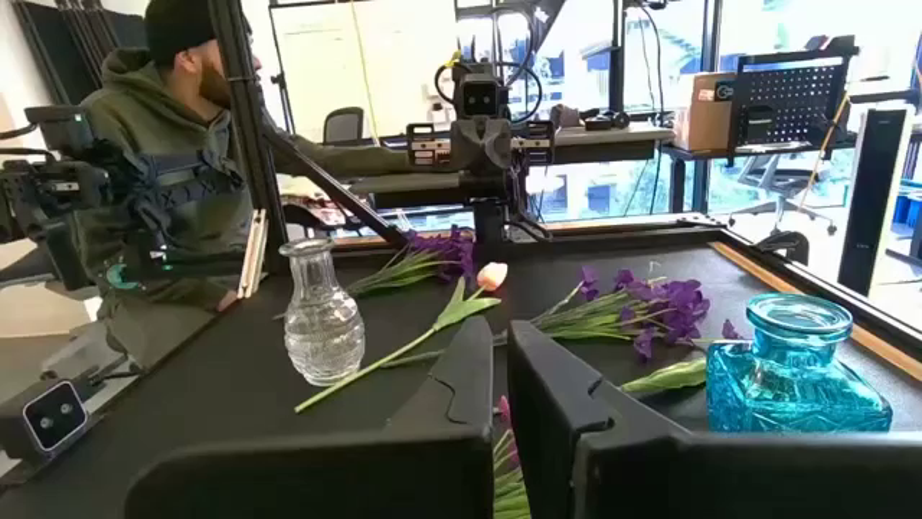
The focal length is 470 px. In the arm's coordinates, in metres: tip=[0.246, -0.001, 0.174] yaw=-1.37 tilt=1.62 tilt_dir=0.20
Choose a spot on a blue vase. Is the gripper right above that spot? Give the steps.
Blue vase: at (782, 389)
Going straight down, the gripper lands: below the picture
Error right in the picture ≈ 0.141 m
Error up in the picture ≈ 0.106 m
Picture right, in the arm's axes = (cos(yaw), sin(yaw)) = (cos(-1.37), sin(-1.37)) = (0.199, -0.980)
Picture up, in the arm's axes = (-sin(yaw), cos(yaw)) = (0.980, 0.199)
Move = error right × picture right + error up × picture up = 0.141 × (0.199, -0.980) + 0.106 × (0.980, 0.199) = (0.132, -0.117) m
Goal = tip + move = (0.246, -0.001) + (0.132, -0.117) = (0.378, -0.118) m
Length of the move = √(0.132² + (-0.117)²) = 0.176 m
Lined up (within 0.02 m)? 0.176 ≥ 0.02, so no
